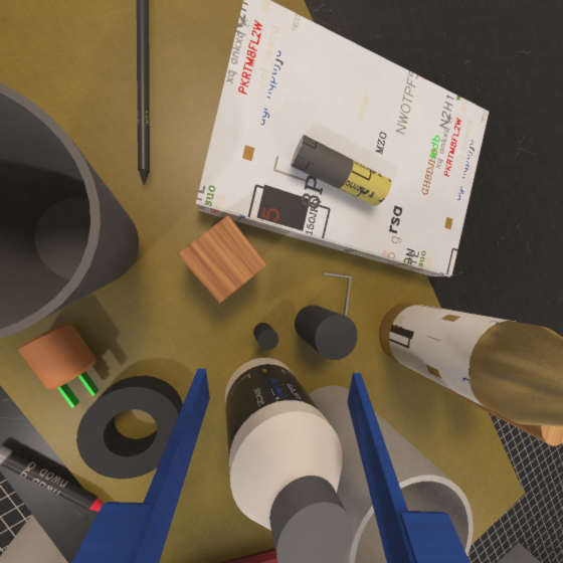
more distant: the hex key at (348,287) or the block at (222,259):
hex key
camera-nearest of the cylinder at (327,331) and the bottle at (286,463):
bottle
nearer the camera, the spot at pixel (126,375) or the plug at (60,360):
plug at (60,360)
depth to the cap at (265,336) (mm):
186
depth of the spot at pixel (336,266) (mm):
223
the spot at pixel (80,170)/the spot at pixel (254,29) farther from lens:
spot at pixel (254,29)
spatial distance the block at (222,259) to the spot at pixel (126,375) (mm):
116
